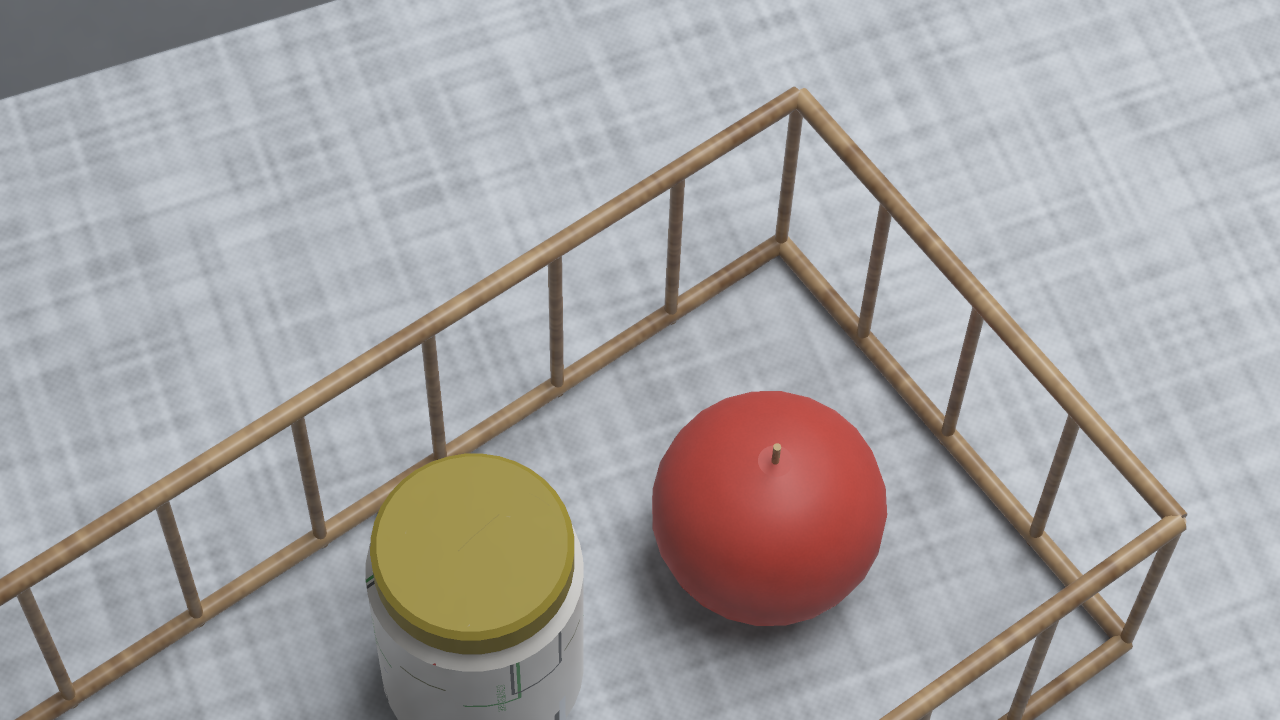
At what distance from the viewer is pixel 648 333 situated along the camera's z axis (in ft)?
3.26

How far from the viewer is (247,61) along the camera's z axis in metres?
1.05

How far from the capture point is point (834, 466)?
90.3cm

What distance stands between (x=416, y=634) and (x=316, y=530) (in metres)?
0.11

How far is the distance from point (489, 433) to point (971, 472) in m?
0.17

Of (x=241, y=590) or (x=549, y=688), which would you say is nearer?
(x=549, y=688)

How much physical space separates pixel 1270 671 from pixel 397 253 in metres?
0.33

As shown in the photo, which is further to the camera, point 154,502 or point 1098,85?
point 1098,85

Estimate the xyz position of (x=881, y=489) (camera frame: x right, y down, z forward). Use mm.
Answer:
(78, 42, 919)

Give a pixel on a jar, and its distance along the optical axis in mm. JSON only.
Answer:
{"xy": [476, 594], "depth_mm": 840}

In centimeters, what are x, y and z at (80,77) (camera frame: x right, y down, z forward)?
(-20.5, -10.4, 104.6)

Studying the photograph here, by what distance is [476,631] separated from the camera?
0.83m

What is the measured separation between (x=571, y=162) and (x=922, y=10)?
147 mm

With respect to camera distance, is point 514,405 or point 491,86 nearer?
point 514,405

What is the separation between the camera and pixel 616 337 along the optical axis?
991 millimetres

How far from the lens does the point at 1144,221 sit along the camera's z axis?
1.02 meters

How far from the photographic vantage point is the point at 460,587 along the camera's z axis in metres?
0.84

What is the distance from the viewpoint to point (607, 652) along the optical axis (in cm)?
94.5
